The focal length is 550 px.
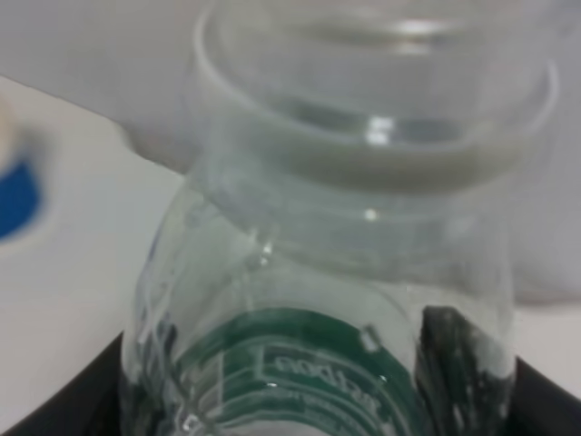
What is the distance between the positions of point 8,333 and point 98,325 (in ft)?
0.165

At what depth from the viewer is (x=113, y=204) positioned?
37.0 cm

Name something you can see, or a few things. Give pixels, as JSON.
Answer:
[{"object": "bottle", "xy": [309, 364]}]

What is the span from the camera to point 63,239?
0.352 meters

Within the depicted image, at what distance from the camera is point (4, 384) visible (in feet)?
0.962

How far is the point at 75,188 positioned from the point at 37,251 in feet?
0.180

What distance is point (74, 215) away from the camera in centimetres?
36.6

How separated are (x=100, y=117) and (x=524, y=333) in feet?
1.087

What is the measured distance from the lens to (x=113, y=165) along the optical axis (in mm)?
395

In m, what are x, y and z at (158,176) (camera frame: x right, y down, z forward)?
(-0.093, -0.029, 0.384)

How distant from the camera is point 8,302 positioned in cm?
32.4

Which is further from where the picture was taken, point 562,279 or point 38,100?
point 38,100

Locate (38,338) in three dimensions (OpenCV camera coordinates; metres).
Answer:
(-0.140, 0.066, 0.308)

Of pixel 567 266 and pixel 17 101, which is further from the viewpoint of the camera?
pixel 17 101

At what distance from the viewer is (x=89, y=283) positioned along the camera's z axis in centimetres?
32.9

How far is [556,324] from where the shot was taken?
11.59 inches
